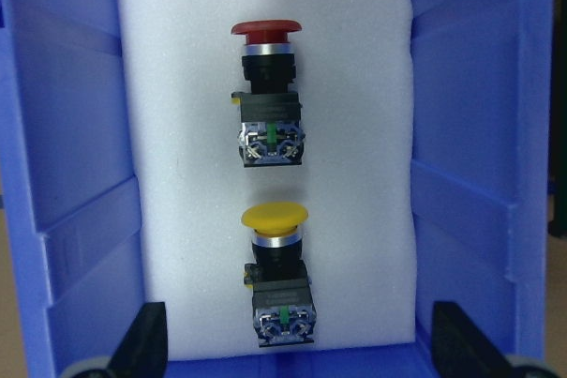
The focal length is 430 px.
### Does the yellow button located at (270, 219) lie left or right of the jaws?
left

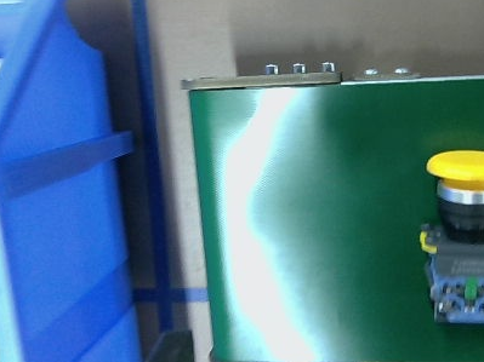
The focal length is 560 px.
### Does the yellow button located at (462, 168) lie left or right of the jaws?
right

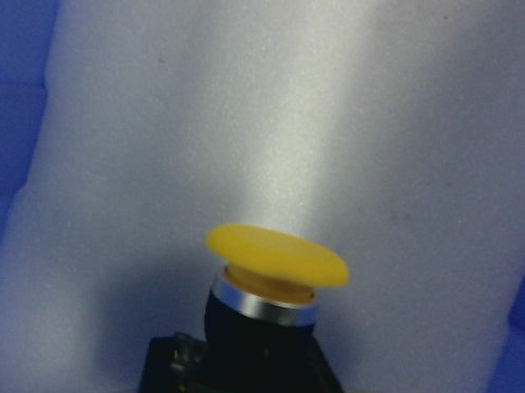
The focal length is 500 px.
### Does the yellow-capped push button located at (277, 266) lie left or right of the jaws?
right

